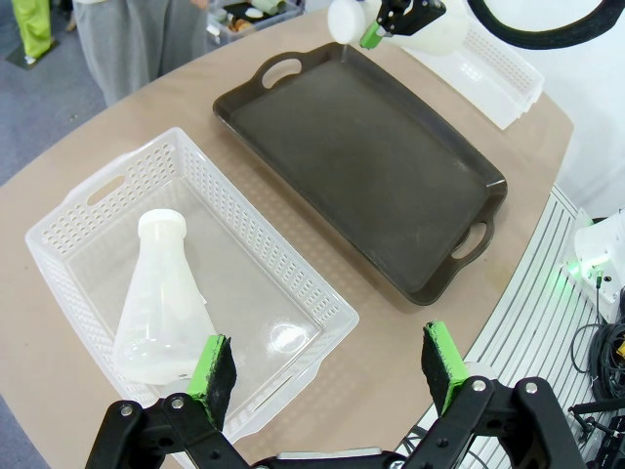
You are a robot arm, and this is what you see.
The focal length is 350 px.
Estimate how far the point at (391, 411) lies from the point at (320, 423) in the physical scene. In mm, please. Tell me briefly. Approximately 83 millimeters.
In terms of depth, which comes first from the camera: the point at (32, 308) or the point at (519, 226)? Answer in a sentence. It looks like the point at (32, 308) is nearer.
Between the point at (11, 186) and the point at (519, 226), how far is it? In mm, please. Tell me briefly. Best guess: 781 millimeters.
Pick the farther one: the point at (601, 316) or the point at (387, 276). Answer in a sentence. The point at (601, 316) is further.
How far are the point at (601, 316) and the point at (387, 276) from each other? In mm, please. Answer in a sentence. It comes to 696 millimeters.
How far away does the point at (320, 423) sit from the point where this was shot? In mm, please. Tell me briefly. Somewhere near 347 millimeters.
